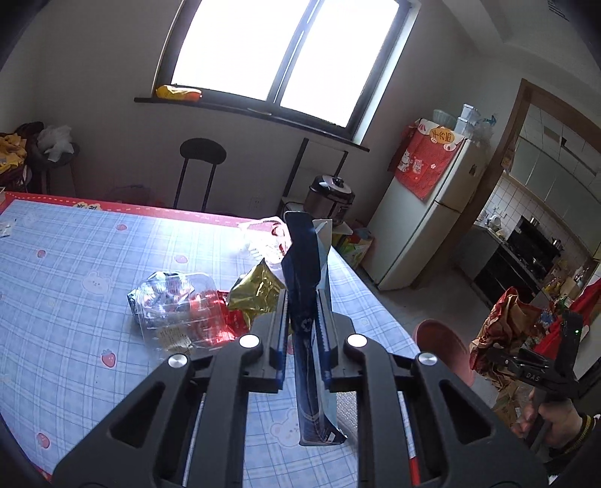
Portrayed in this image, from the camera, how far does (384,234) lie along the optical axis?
5.873 feet

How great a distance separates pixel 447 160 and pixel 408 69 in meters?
0.776

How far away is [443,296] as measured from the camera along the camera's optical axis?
2.156 meters

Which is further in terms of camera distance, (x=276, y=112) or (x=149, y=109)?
(x=276, y=112)

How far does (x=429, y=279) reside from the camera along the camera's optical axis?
208.1 centimetres

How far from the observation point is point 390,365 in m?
0.063

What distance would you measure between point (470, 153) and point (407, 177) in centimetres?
53.9

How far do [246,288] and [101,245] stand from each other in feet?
1.149

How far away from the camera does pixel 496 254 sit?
91.84 inches

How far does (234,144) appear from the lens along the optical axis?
4.010ft

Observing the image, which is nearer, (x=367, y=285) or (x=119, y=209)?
(x=119, y=209)

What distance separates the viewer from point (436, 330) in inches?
23.38

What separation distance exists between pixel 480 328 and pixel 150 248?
295.4cm

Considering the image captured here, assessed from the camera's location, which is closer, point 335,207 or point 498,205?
point 335,207

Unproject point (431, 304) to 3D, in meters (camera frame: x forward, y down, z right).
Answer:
(1.955, 0.622, 1.278)

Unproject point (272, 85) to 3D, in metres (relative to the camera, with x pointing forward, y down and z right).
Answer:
(1.195, -0.966, -0.176)

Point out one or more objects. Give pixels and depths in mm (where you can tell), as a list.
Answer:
- black chair [203,151]: 1009 mm
- clear plastic bag [263,237]
- red wrapper [237,323]: 313 mm
- clear plastic clamshell [177,304]
- flattened blue carton [301,255]: 124 mm
- gold foil wrapper [259,293]: 334 mm

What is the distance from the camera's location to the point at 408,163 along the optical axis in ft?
5.146
